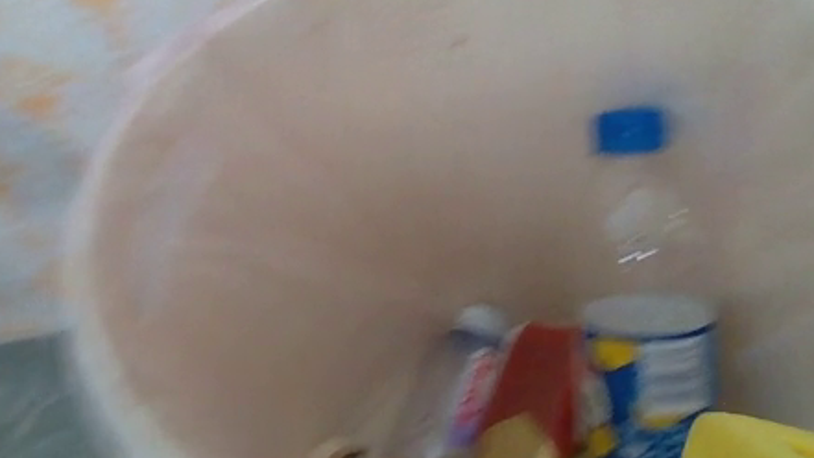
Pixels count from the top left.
Shifting the gripper to the camera's right: is that moving closer to the blue cap seen at 634,128?
=> Yes
If this photo were rotated a quarter turn anticlockwise, which part would the blue cap seen at 634,128 end up in, top or bottom?
=> Top
